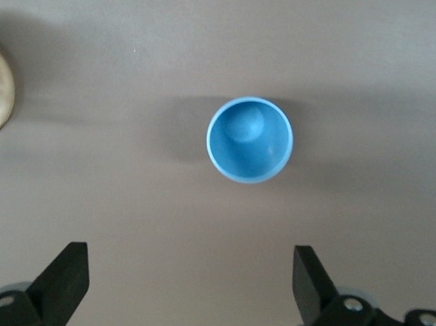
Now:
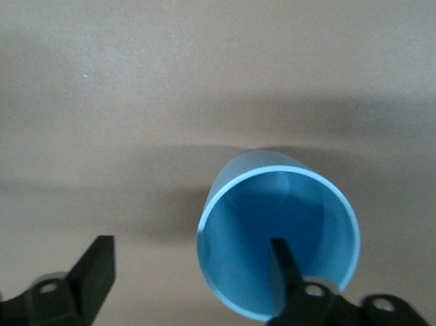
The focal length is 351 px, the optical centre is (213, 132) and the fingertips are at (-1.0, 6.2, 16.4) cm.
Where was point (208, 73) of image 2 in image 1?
[213, 49]
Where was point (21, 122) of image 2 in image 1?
[91, 80]
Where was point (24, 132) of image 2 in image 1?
[93, 87]
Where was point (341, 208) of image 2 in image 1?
[286, 129]
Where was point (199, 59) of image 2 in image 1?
[207, 40]
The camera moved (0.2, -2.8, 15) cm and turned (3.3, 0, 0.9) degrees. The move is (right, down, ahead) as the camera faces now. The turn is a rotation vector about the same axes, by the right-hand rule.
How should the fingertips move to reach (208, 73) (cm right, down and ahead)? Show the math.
In image 1: (213, 49)
Lens distortion: small
Corrected for the turn = (213, 49) rotated by (-3.3, 0, -0.9) degrees = (212, 70)
Parallax in x = 212 - 208 = 4 px, too small to triangulate
Depth by eye ≈ 25.8 cm
Right of the camera = (x - centre x) * depth / focal length = (208 - 213) * 25.8 / 351 = -0.4 cm
Down from the camera = (y - centre y) * depth / focal length = (73 - 132) * 25.8 / 351 = -4.3 cm
From the fingertips = (right, down, depth) - fingertips = (-0.4, -4.3, 25.8) - (-1.0, 6.2, 16.4) = (0.6, -10.5, 9.4) cm
If I closed now, would that point be between the fingertips? no
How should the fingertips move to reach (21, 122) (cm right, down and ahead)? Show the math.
In image 1: (91, 80)
Lens distortion: small
Corrected for the turn = (91, 80) rotated by (-3.3, 0, -0.9) degrees = (91, 102)
Parallax in x = 91 - 21 = 70 px
Pixels from centre = 91 - 213 = -122 px
Depth = (focal length * move right - pixels from centre * move ahead) / parallax = (351 * 0.2 - (-122) * 15) / 70 = (70.2 - (-1830)) / 70 = 1900.2 / 70 = 27.1 cm
Right of the camera ≈ -15.0 cm
Down from the camera ≈ -0.8 cm
From the fingertips = (right, down, depth) - fingertips = (-15.0, -0.8, 27.1) - (-1.0, 6.2, 16.4) = (-14.0, -7.0, 10.7) cm
If I closed now, would that point be between the fingertips? no
